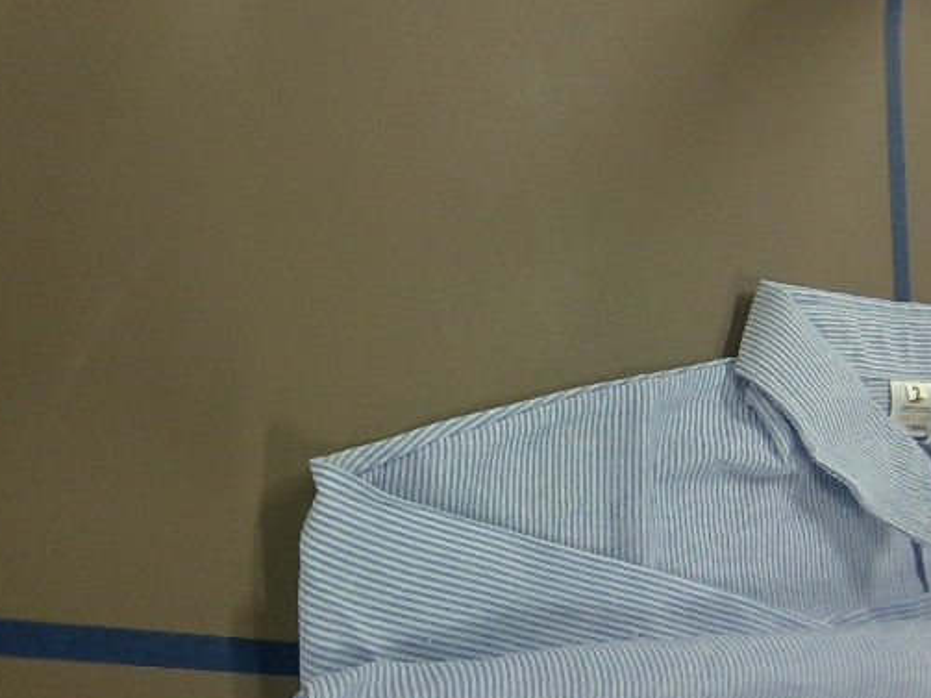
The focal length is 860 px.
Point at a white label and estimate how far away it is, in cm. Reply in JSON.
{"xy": [913, 397], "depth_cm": 37.5}
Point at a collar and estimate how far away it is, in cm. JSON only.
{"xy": [809, 341], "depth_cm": 34.9}
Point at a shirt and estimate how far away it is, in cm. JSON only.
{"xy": [748, 500], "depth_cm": 33.3}
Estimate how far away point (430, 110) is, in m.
0.320
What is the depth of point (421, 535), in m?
0.275
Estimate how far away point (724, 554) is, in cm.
32.3
